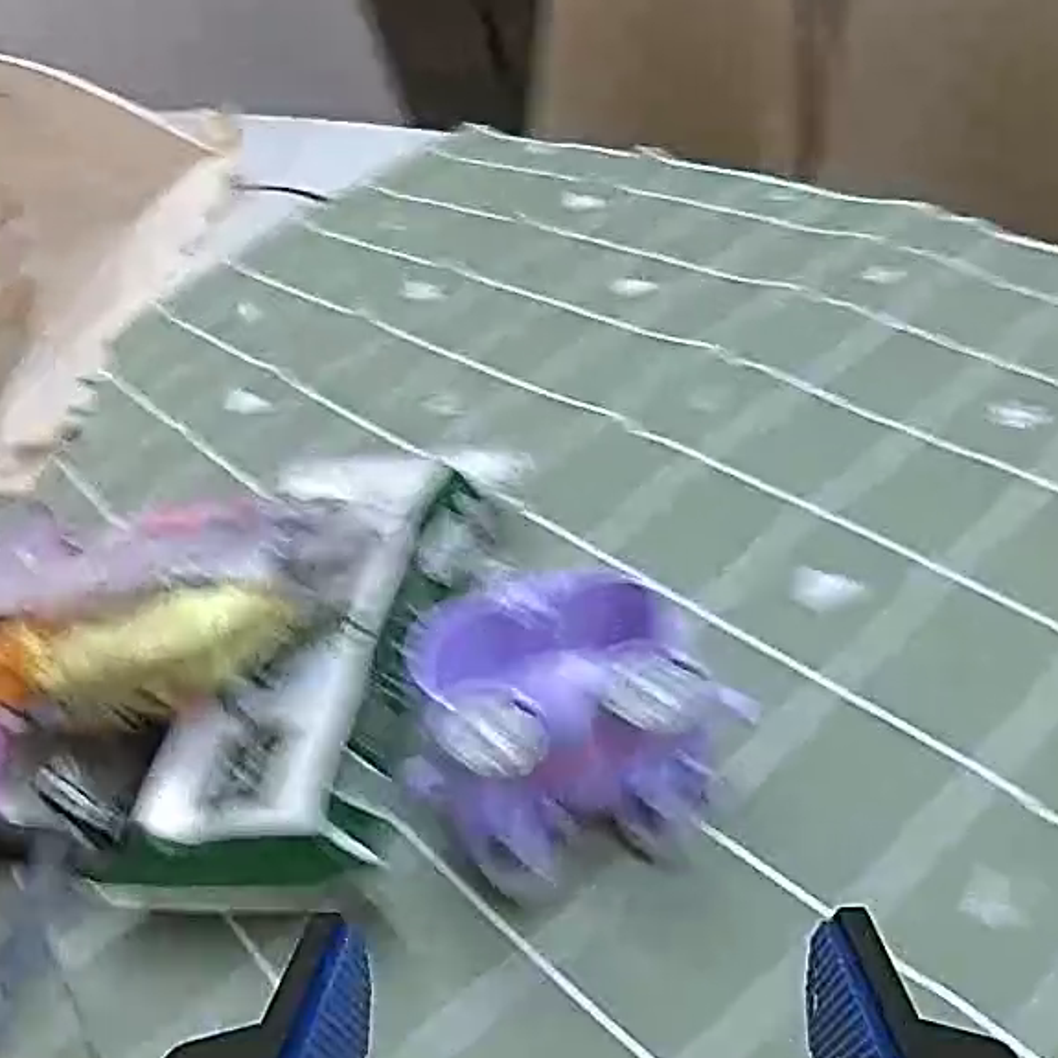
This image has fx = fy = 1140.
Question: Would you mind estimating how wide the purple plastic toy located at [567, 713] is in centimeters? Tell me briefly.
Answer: Around 7.0 cm, I'd say.

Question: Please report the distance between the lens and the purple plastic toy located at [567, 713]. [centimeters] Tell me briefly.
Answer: I'd say 23.9 cm.

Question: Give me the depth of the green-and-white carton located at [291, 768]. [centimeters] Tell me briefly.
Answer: The depth is 26.9 cm.

